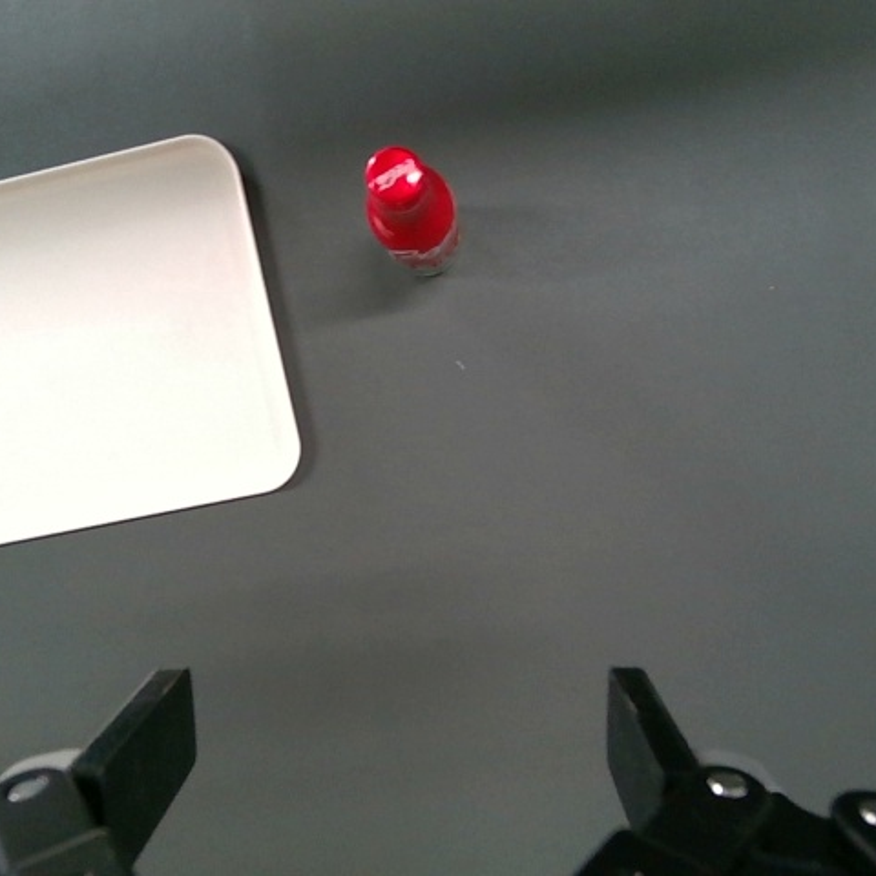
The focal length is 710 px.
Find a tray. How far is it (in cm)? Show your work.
Pixel: (66, 365)
Edges: (11, 180), (80, 525)
Size in pixels = sqrt((80 - 11)**2 + (525 - 180)**2) = 352 px
Actual size ~ 26.8 cm
Distance from the camera = focal length * actual size / size in pixels = 710 * 26.8 / 352 = 54.1 cm
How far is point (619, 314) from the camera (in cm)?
51.1
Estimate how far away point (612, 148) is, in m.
0.50
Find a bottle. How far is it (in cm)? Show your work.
Pixel: (411, 208)
Edges: (380, 240), (442, 179)
Size in pixels = sqrt((442 - 380)**2 + (240 - 179)**2) = 87 px
Actual size ~ 4.7 cm
Distance from the camera = focal length * actual size / size in pixels = 710 * 4.7 / 87 = 38.4 cm
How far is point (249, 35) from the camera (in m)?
0.51
